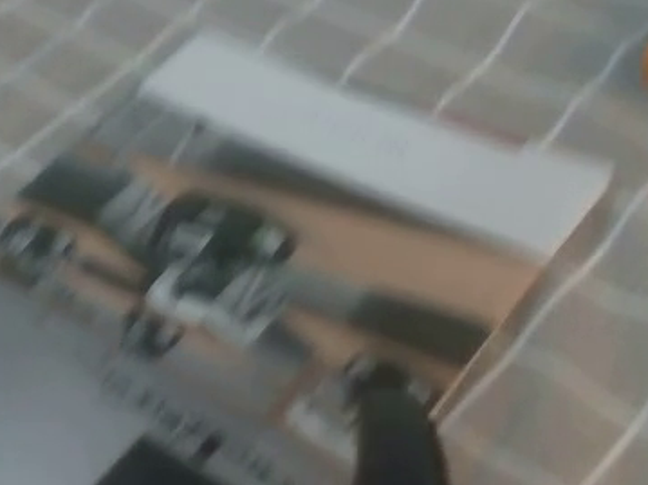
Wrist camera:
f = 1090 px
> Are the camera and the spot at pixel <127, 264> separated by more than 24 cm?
yes
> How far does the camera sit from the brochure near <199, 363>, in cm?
~39.7 cm
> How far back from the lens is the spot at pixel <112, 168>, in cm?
~47.9 cm
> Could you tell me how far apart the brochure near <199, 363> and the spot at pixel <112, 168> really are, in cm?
~12.3 cm
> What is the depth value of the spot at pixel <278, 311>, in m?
~0.410 m
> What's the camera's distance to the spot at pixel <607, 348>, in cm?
~38.5 cm
